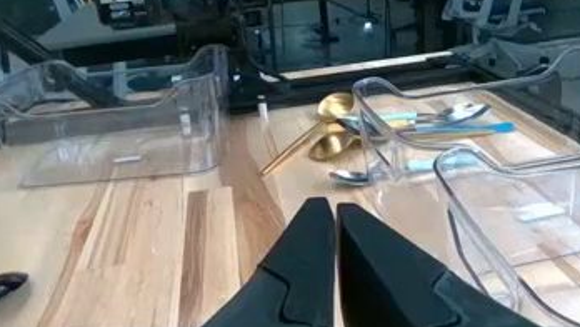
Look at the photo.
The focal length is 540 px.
- What's the distance to the point at x=90, y=97 from the camera position in m? Leave out the unit.
= 0.719
- Depth of the point at x=434, y=236 from the viewer in m? Leave out the unit.
= 0.433
- I'd like the distance from the camera to the point at x=75, y=124. (in m) Leave out the unit.
= 0.567
- Please tell me the depth of the point at x=484, y=7 as seen from the camera. (in m) Leave out the unit.
= 3.346
- Give the 3D distance separating the point at x=534, y=20 and the point at x=484, y=7. (in m) Leave out the unit.
= 0.440
- distance camera the point at x=534, y=20
(in m) Leave out the unit.
= 3.523
- Estimate the true distance between the point at x=75, y=124 and the point at x=187, y=232. (in m) Leave out the unit.
= 0.192
